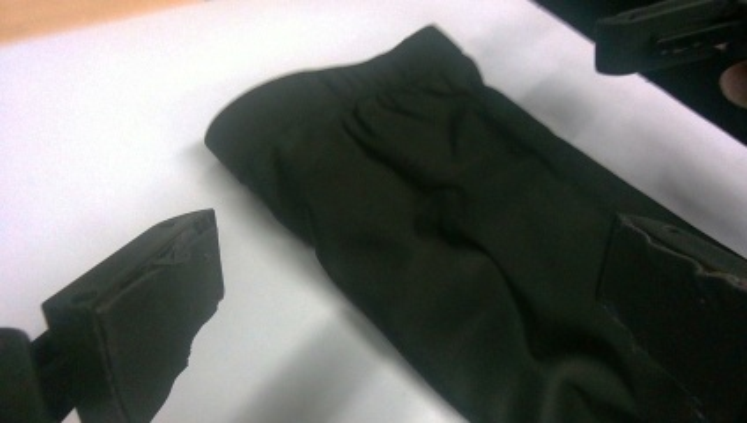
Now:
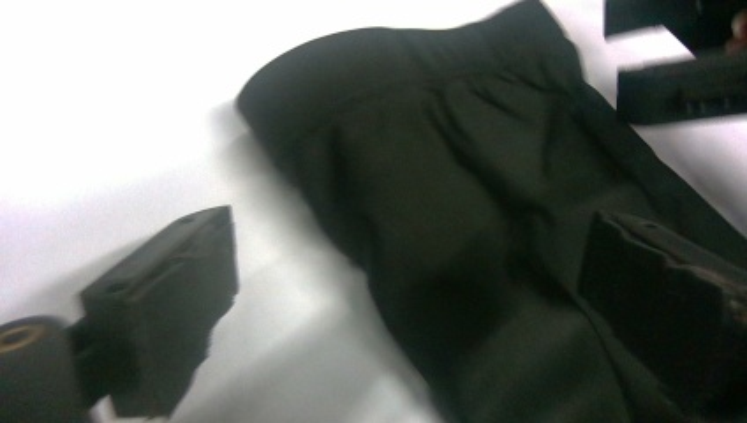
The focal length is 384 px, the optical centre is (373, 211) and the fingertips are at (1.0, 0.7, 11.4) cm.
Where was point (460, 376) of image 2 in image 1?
[395, 316]
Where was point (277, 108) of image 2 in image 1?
[233, 138]
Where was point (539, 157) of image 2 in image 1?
[448, 147]
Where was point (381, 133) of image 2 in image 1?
[314, 144]
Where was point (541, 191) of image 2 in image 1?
[453, 172]
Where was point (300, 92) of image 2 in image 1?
[248, 123]
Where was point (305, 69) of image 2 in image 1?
[250, 109]
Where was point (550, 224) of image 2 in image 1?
[461, 196]
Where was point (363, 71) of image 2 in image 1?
[295, 100]
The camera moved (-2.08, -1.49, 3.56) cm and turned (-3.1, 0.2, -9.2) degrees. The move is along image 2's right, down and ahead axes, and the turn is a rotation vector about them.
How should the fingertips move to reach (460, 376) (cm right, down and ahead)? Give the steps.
In image 1: (395, 316)
Lens distortion: small
Corrected for the turn = (395, 316) rotated by (3.1, -0.2, 9.2) degrees = (378, 296)
Shift in x = 378 - 460 = -82 px
Pixels from centre = 378 - 373 = 5 px
Depth = (focal length * move right - pixels from centre * move ahead) / shift = (384 * (-2.08) - 5 * 3.56) / (-82) = (-798.72 - 17.8) / (-82) = -816.52 / (-82) = 10.0 cm
Right of the camera = (x - centre x) * depth / focal length = (460 - 373) * 10.0 / 384 = 2.3 cm
Down from the camera = (y - centre y) * depth / focal length = (376 - 211) * 10.0 / 384 = 4.3 cm
From the fingertips = (right, down, depth) - fingertips = (2.3, 4.3, 10.0) - (1.0, 0.7, 11.4) = (1.3, 3.6, -1.4) cm
Would closing now pinch that exact spot? no
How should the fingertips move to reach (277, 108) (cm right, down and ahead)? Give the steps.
In image 1: (233, 138)
Lens distortion: small
Corrected for the turn = (233, 138) rotated by (3.1, -0.2, 9.2) degrees = (245, 94)
Shift in x = 245 - 277 = -32 px
Pixels from centre = 245 - 373 = -128 px
Depth = (focal length * move right - pixels from centre * move ahead) / shift = (384 * (-2.08) - (-128) * 3.56) / (-32) = (-798.72 - (-455.68)) / (-32) = -343.04 / (-32) = 10.7 cm
Right of the camera = (x - centre x) * depth / focal length = (277 - 373) * 10.7 / 384 = -2.7 cm
Down from the camera = (y - centre y) * depth / focal length = (108 - 211) * 10.7 / 384 = -2.9 cm
From the fingertips = (right, down, depth) - fingertips = (-2.7, -2.9, 10.7) - (1.0, 0.7, 11.4) = (-3.7, -3.6, -0.7) cm
Would closing now pinch that exact spot? no
